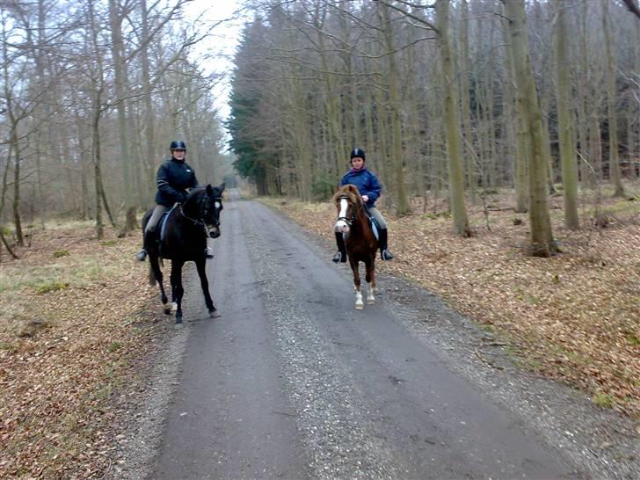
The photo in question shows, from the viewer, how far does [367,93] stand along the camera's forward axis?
95.6ft

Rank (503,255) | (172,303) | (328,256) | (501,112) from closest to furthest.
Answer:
(172,303) < (503,255) < (328,256) < (501,112)

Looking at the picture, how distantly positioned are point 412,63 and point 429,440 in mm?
23656

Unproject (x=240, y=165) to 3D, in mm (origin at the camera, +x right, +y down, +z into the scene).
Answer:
(-10177, -9503, 63594)

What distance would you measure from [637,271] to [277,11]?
12.0 metres

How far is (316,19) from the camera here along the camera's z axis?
18484 millimetres

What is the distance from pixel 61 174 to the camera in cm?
3241

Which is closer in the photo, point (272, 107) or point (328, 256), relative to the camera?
point (328, 256)

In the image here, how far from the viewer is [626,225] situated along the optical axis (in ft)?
48.3

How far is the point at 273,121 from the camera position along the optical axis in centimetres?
4284

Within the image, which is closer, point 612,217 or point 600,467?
point 600,467

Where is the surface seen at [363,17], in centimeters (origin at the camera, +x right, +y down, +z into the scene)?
(179, -918, 2048)

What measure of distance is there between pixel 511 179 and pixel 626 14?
13.6m

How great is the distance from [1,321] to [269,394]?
7104 mm

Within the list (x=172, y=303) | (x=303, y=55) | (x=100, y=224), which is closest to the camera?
(x=172, y=303)

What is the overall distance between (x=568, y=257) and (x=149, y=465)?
9930mm

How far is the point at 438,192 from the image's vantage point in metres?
31.4

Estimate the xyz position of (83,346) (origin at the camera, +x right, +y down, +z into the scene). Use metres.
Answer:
(-3.71, 1.68, 7.81)

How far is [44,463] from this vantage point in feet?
14.5

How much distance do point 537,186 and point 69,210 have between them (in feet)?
116

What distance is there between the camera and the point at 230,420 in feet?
16.0

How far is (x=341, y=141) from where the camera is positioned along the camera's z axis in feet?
98.9

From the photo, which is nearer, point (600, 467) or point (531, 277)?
point (600, 467)
